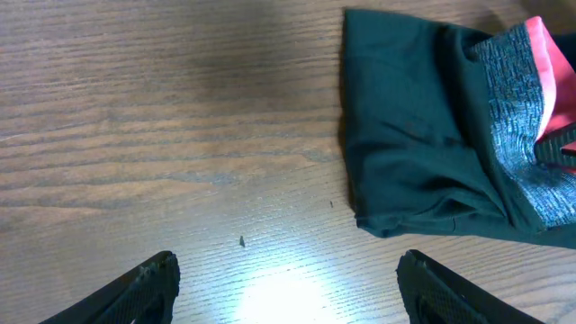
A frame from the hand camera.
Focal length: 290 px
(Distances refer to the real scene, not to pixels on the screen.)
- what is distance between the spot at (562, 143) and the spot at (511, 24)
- 13.9 cm
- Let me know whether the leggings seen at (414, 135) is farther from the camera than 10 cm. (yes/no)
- yes
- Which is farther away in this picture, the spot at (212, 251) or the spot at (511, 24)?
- the spot at (511, 24)
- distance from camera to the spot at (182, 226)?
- 23.5 cm
